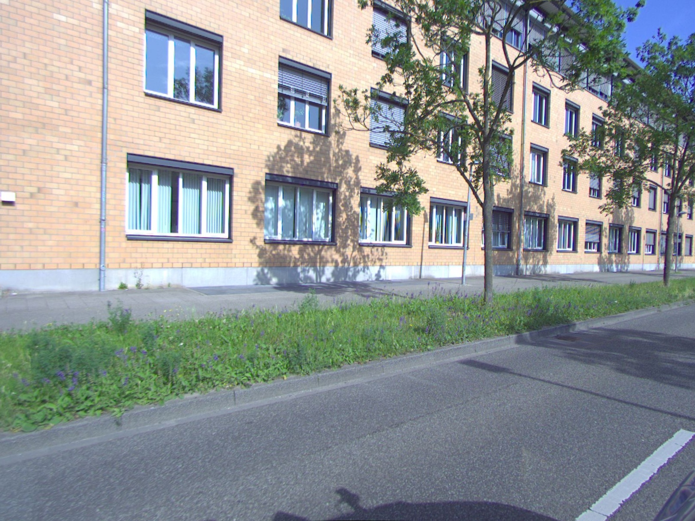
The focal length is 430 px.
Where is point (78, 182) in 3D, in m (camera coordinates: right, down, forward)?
(-6.24, -1.75, 10.19)

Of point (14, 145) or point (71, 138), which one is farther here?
point (71, 138)

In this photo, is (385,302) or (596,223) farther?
(596,223)

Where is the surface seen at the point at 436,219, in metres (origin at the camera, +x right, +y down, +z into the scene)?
(3.87, -1.72, 18.50)

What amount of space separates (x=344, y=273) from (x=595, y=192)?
73.3ft

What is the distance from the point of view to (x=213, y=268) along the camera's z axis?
1227cm

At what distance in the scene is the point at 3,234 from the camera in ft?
31.0

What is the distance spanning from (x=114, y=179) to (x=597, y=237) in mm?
28615

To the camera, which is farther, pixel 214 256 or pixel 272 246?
pixel 272 246

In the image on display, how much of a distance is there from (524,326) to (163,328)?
6085mm

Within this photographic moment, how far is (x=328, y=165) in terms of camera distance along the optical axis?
14525mm

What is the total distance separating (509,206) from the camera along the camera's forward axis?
21412 millimetres

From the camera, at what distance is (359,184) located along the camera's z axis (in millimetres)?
15351

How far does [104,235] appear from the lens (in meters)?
10.4

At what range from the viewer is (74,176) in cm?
1016

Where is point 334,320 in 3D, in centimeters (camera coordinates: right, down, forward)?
(-21, 97, 729)

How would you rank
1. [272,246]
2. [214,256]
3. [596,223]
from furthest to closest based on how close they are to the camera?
[596,223] > [272,246] > [214,256]

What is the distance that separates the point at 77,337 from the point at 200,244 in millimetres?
6710

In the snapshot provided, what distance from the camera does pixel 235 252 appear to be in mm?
12669

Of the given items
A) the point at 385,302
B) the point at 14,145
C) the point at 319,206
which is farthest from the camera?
the point at 319,206

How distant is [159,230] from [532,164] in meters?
19.3

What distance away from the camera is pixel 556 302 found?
975 cm

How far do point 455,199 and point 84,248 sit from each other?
13.9 meters
